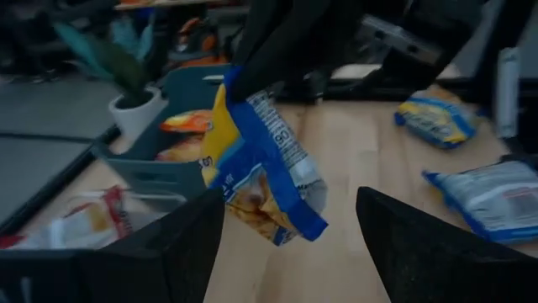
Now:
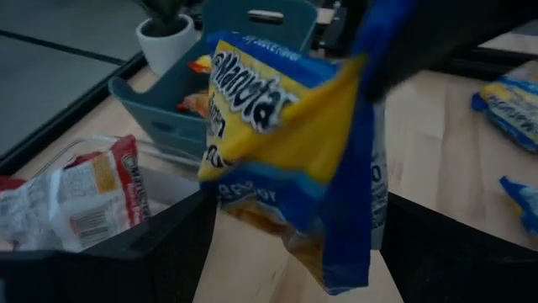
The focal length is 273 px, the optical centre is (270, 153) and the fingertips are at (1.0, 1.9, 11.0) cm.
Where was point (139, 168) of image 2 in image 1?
[125, 211]
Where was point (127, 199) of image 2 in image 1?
[119, 234]
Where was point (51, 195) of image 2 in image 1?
[56, 238]
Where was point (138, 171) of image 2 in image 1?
[124, 213]
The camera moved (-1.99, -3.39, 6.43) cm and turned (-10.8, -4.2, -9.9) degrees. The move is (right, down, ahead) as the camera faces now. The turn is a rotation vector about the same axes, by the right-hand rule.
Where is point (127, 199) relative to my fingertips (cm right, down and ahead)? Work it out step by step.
Match in image 1: (119, 234)
Lens distortion: small
Without the rotation = (119, 234) rotated by (10.8, 4.2, 9.9) degrees = (141, 155)
Shift in y = 155 − 199 = -44 px
Pixels from centre = 155 − 153 = 2 px
Depth = (focal length × move down − pixels from centre × move ahead) / shift = (273 × (-3.39) − 2 × 6.43) / (-44) = (-925.47 − 12.86) / (-44) = -938.33 / (-44) = 21.3 cm
Right of the camera ≈ -11.3 cm
Down from the camera ≈ 3.5 cm
From the fingertips = (right, down, depth) − fingertips = (-11.3, 3.5, 21.3) − (1.0, 1.9, 11.0) = (-12.3, 1.6, 10.3) cm
Between the fingers? no
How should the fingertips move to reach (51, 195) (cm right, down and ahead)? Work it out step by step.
Match in image 1: (56, 238)
Lens distortion: small
Without the rotation = (56, 238) rotated by (10.8, 4.2, 9.9) degrees = (85, 148)
Shift in y = 148 − 195 = -47 px
Pixels from centre = 148 − 153 = -5 px
Depth = (focal length × move down − pixels from centre × move ahead) / shift = (273 × (-3.39) − (-5) × 6.43) / (-47) = (-925.47 − (-32.15)) / (-47) = -893.32 / (-47) = 19.0 cm
Right of the camera ≈ -15.5 cm
Down from the camera ≈ 2.9 cm
From the fingertips = (right, down, depth) − fingertips = (-15.5, 2.9, 19.0) − (1.0, 1.9, 11.0) = (-16.5, 1.0, 8.0) cm
Between the fingers? no
